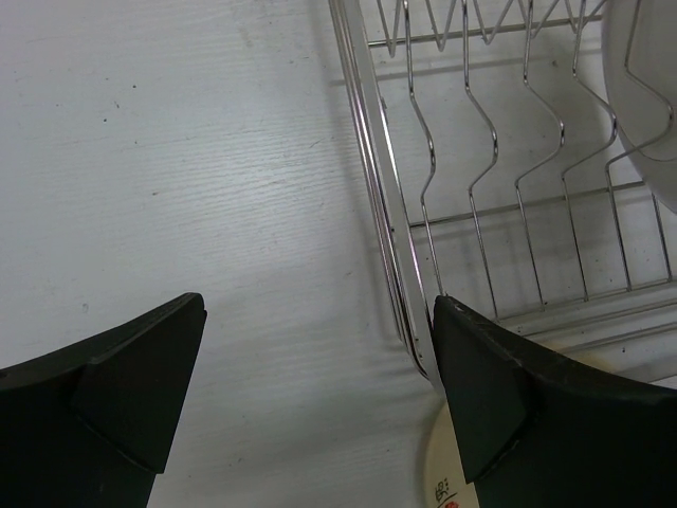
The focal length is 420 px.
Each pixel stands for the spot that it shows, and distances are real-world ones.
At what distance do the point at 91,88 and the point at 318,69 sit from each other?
136 millimetres

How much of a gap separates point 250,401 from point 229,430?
2.0cm

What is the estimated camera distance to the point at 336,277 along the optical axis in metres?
0.251

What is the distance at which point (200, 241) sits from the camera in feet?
0.795

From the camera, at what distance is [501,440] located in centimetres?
8.9

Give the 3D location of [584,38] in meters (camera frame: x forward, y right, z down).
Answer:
(0.286, 0.177, -0.153)

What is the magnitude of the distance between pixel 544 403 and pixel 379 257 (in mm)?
185

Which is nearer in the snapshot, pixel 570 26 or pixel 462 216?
pixel 462 216

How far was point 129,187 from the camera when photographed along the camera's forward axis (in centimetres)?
23.9

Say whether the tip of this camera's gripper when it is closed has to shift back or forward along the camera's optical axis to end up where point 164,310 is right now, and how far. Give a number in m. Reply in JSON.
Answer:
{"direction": "back", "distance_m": 0.027}

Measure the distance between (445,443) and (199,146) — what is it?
22.8 cm

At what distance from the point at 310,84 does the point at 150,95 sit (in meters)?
0.096

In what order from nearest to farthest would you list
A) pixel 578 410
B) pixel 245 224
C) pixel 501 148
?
1. pixel 578 410
2. pixel 245 224
3. pixel 501 148

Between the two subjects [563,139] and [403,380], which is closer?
[403,380]

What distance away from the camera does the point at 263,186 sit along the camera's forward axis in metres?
0.249

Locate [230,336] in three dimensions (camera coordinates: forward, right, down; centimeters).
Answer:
(24.0, -5.8, 4.5)

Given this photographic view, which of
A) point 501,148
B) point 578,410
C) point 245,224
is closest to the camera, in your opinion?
point 578,410

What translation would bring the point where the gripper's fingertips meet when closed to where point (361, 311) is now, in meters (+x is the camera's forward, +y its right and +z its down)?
(0.102, 0.024, 0.016)

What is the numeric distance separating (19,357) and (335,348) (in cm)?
17.5

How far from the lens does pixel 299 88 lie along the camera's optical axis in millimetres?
257

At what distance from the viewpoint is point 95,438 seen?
0.274 ft

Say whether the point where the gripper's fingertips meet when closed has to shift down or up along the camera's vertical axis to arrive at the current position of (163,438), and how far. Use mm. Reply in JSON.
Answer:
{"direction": "down", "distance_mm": 34}

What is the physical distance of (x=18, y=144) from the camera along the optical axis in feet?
0.766

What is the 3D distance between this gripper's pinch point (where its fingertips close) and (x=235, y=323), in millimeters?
107

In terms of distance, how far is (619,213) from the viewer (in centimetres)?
27.9

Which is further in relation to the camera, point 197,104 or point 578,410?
point 197,104

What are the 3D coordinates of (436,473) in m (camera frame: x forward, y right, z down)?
(0.240, 0.062, 0.126)
